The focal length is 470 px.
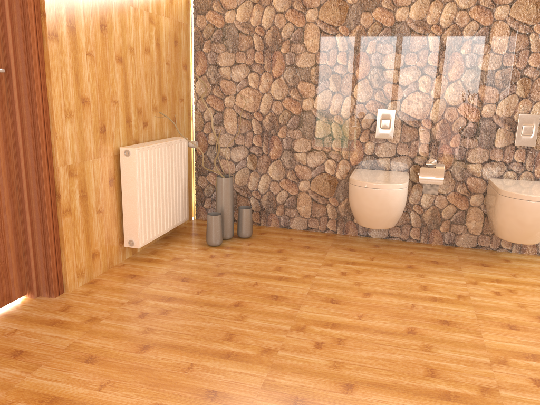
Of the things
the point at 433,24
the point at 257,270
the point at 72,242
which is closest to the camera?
the point at 72,242

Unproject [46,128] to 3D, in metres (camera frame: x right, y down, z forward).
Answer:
(-1.04, -0.34, 2.19)

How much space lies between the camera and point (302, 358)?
6.17ft

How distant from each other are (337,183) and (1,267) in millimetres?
2173

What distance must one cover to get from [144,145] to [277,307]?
1248 millimetres

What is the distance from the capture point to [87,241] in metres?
2.51

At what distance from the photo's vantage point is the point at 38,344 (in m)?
1.93

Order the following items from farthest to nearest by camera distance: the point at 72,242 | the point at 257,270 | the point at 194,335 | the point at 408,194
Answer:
the point at 408,194 > the point at 257,270 > the point at 72,242 > the point at 194,335

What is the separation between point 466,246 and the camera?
3.25 metres

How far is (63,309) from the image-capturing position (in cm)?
223

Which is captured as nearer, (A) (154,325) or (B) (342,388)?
(B) (342,388)

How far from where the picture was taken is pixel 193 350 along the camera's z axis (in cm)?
192

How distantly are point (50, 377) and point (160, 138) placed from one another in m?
1.81

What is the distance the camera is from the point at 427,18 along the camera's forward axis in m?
3.00

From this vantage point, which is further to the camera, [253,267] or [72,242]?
[253,267]

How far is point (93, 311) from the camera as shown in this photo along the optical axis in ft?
7.27

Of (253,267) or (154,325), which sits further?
(253,267)

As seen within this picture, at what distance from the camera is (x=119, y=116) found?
2.69 metres

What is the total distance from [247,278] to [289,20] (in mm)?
1814

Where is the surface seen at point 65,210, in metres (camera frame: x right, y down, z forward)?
(-1.02, 0.04, 2.32)

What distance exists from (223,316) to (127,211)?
3.16 ft

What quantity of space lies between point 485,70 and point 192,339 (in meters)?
2.43

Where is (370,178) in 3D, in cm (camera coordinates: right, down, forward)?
(64, -15, 297)
